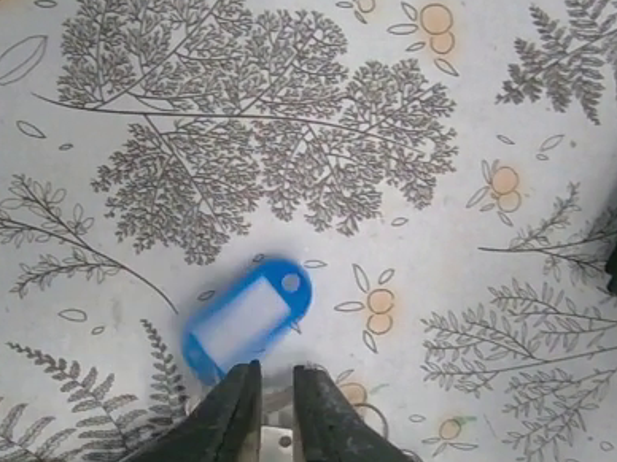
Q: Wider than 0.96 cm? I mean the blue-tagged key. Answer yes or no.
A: Yes
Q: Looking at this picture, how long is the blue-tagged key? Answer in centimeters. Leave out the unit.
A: 5.0
